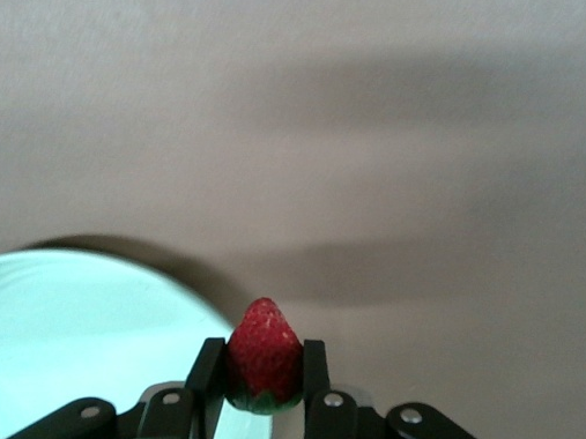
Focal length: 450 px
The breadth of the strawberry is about 2.6 centimetres.
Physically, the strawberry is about 3.8 centimetres in length.
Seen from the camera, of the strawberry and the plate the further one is the plate.
